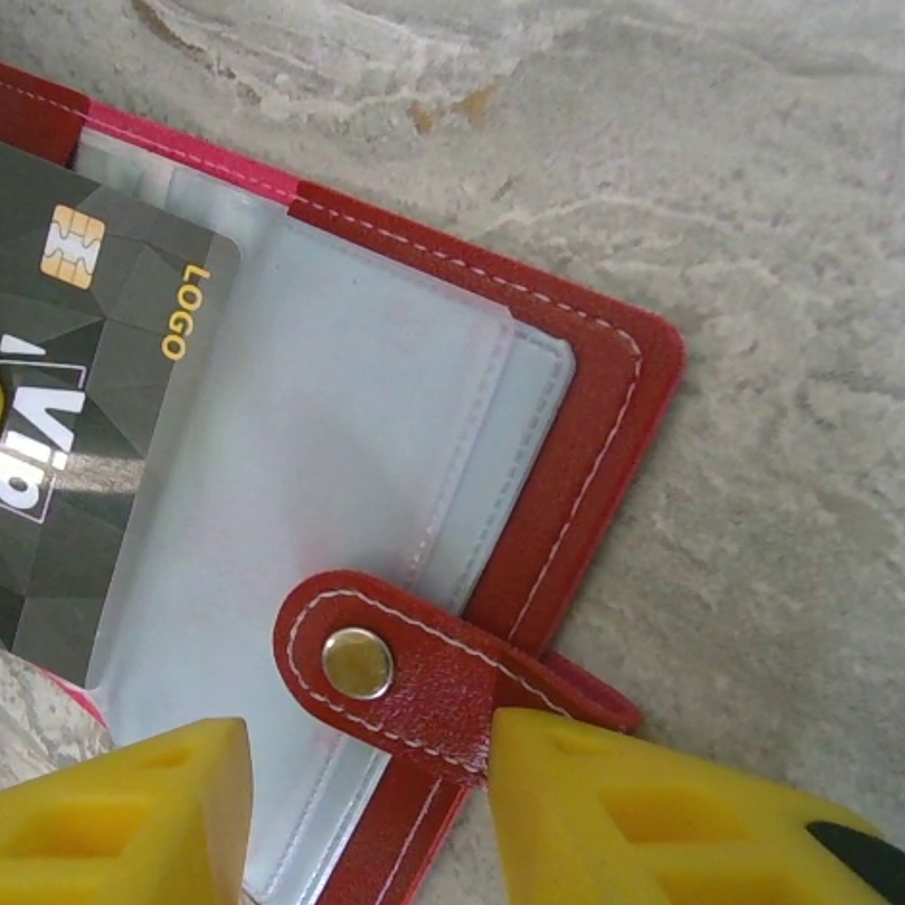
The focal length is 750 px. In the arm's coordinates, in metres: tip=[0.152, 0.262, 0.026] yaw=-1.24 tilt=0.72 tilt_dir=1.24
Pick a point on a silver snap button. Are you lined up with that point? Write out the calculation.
Silver snap button: pixel (359, 669)
Where the gripper would land if lowered vertically: (386, 739)
Gap right in the picture ≈ -0.003 m
Gap up in the picture ≈ 0.010 m
Picture right, in the arm's axes = (cos(yaw), sin(yaw)) = (cos(-1.24), sin(-1.24)) = (0.325, -0.946)
Picture up, in the arm's axes = (-sin(yaw), cos(yaw)) = (0.946, 0.325)
Move = gap right × picture right + gap up × picture up = -0.003 × (0.325, -0.946) + 0.010 × (0.946, 0.325) = (0.008, 0.006) m
New position = tip + move = (0.152, 0.262) + (0.008, 0.006) = (0.160, 0.268) m
Distance to move = √(0.008² + 0.006²) = 0.010 m
Lined up (within 0.02 m)? 0.010 < 0.02, so yes
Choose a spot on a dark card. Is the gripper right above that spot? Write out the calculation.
Dark card: pixel (77, 289)
Where the gripper would land if lowered vertically: (386, 739)
Gap right in the picture ≈ -0.049 m
Gap up in the picture ≈ 0.062 m
Picture right, in the arm's axes = (cos(yaw), sin(yaw)) = (cos(-1.24), sin(-1.24)) = (0.325, -0.946)
Picture up, in the arm's axes = (-sin(yaw), cos(yaw)) = (0.946, 0.325)
Move = gap right × picture right + gap up × picture up = -0.049 × (0.325, -0.946) + 0.062 × (0.946, 0.325) = (0.043, 0.067) m
New position = tip + move = (0.152, 0.262) + (0.043, 0.067) = (0.195, 0.329) m
Distance to move = √(0.043² + 0.067²) = 0.080 m
Lined up (within 0.02 m)? 0.080 ≥ 0.02, so no
